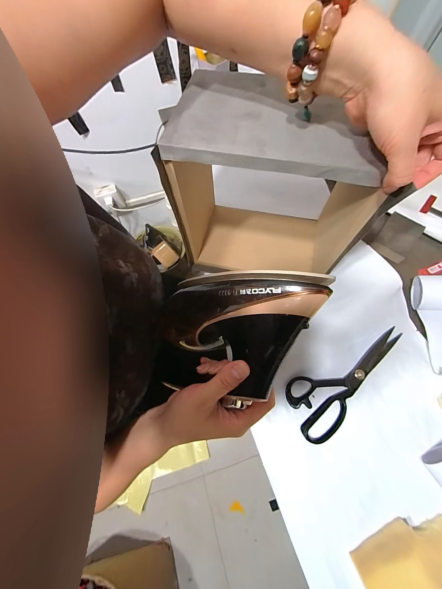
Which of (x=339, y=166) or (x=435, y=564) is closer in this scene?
(x=339, y=166)

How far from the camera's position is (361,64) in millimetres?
180

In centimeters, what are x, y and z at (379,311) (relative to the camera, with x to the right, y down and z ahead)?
(28.9, 3.0, 41.2)

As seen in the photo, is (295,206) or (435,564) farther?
(295,206)

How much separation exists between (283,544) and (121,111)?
1601 mm

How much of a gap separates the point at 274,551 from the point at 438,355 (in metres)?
0.967

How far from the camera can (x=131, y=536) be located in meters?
0.875

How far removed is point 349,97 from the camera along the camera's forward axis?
20.4 centimetres

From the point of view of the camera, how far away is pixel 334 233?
364 millimetres

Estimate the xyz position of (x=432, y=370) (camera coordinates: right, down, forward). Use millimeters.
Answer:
(357, 129, 382)

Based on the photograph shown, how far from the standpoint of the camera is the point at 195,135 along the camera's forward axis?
0.845 ft

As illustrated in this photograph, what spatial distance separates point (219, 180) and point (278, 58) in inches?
14.33

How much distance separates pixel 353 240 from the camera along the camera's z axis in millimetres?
311

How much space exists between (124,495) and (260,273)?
3.805ft

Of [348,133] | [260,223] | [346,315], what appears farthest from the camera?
[260,223]

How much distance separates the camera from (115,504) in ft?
2.964

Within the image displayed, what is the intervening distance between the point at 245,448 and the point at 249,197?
0.983 meters

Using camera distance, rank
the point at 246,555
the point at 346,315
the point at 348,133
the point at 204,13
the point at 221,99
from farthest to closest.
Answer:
the point at 246,555, the point at 346,315, the point at 221,99, the point at 348,133, the point at 204,13

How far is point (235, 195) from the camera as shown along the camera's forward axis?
22.33 inches

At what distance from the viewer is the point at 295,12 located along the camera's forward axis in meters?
0.185

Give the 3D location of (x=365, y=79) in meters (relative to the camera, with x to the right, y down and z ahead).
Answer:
(0.117, -0.175, 0.184)

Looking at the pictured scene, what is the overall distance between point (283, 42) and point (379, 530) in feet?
1.933

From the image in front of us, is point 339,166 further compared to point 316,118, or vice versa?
point 316,118
